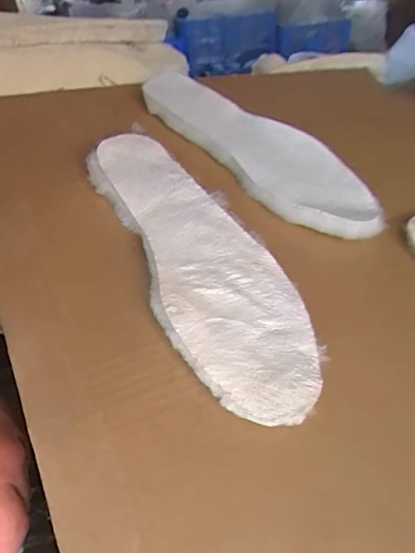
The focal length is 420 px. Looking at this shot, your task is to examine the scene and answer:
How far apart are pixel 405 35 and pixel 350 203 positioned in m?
1.237

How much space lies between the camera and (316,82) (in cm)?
61.5

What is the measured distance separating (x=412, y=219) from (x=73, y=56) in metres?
0.419

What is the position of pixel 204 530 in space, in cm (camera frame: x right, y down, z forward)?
(-0.2, 13.6, 22.2)

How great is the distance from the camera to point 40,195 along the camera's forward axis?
359 mm

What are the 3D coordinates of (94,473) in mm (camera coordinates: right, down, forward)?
(-63, 110, 231)

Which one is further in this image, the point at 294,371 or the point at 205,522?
the point at 294,371

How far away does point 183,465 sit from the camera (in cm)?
24.2

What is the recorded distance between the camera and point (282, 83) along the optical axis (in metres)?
0.629

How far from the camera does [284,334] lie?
0.926 ft

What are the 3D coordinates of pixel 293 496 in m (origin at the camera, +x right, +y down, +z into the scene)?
(0.049, 0.127, 0.239)

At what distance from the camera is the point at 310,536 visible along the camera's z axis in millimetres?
229

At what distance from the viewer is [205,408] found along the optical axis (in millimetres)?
261

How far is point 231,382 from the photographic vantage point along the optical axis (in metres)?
0.256

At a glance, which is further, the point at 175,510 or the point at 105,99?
the point at 105,99

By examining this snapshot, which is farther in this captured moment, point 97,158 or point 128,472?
point 97,158

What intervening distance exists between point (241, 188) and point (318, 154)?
83 millimetres

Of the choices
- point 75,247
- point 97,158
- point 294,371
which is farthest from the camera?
point 97,158

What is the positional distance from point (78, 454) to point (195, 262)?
147 millimetres

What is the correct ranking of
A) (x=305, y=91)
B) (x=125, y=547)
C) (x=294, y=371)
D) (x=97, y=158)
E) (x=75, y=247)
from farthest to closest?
1. (x=305, y=91)
2. (x=97, y=158)
3. (x=75, y=247)
4. (x=294, y=371)
5. (x=125, y=547)

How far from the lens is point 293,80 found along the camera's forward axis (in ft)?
2.006

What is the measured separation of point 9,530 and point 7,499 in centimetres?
1.7

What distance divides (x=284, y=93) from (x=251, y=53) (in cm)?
167.5
